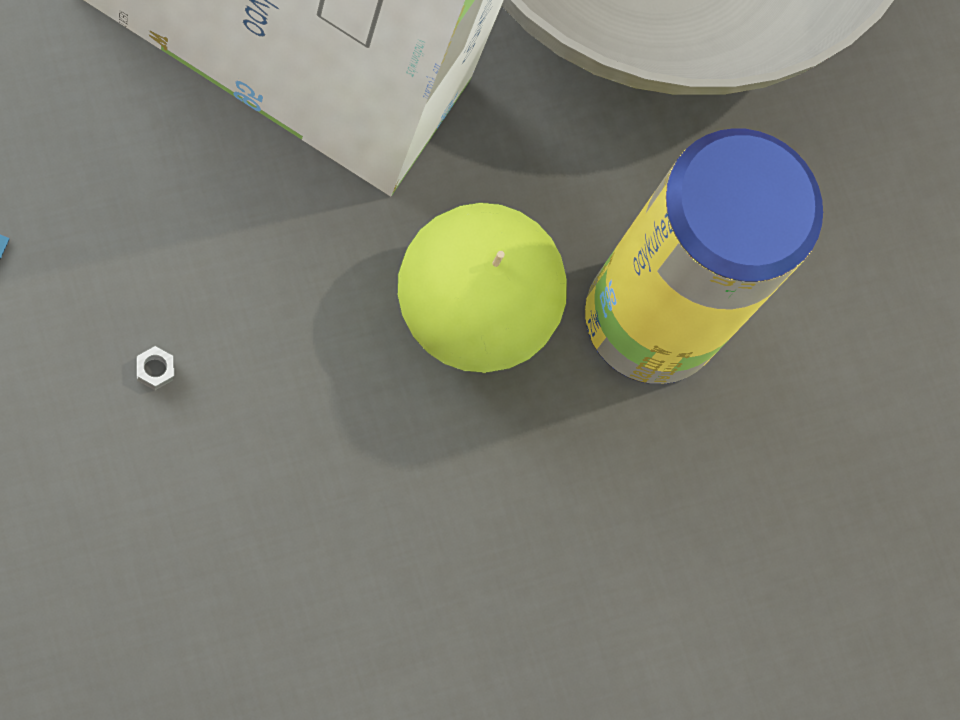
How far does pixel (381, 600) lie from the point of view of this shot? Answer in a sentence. The depth of pixel (381, 600) is 81.9 cm.
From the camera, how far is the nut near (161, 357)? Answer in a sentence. The nut near (161, 357) lies at roughly 82.5 cm from the camera.
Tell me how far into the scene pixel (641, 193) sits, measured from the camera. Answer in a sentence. Looking through the camera, pixel (641, 193) is about 88.0 cm away.
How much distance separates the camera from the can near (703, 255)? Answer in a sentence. The distance from the camera to the can near (703, 255) is 73.4 cm.
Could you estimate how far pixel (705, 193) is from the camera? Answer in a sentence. From the lens, pixel (705, 193) is about 73.8 cm away.
